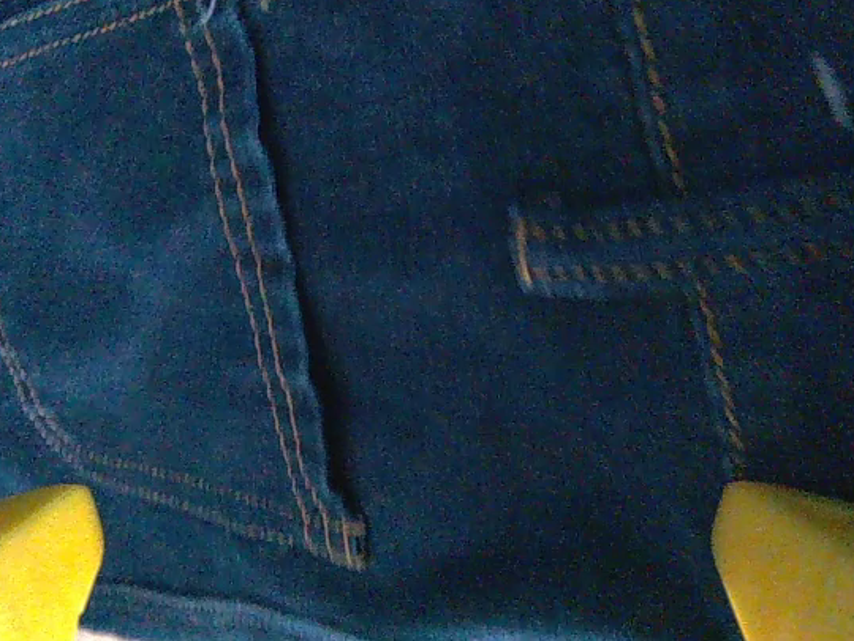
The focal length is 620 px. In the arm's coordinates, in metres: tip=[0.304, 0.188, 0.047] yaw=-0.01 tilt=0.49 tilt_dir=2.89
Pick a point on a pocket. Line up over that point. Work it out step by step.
Pocket: pixel (94, 168)
Where the gripper would land: (469, 429)
Error right in the image: about -0.089 m
Error up in the image: about 0.044 m
Image right, in the arm's axes = (cos(yaw), sin(yaw)) = (cos(-0.01), sin(-0.01)) = (1.000, -0.010)
Image up, in the arm's axes = (-sin(yaw), cos(yaw)) = (0.010, 1.000)
Move = error right * image right + error up * image up = -0.089 * (1.000, -0.010) + 0.044 * (0.010, 1.000) = (-0.089, 0.045) m
New position = tip + move = (0.304, 0.188) + (-0.089, 0.045) = (0.215, 0.233) m
Length of the move = sqrt((-0.089)^2 + 0.045^2) = 0.100 m
Lined up before moving (within 0.02 m)? 0.100 >= 0.02, so no
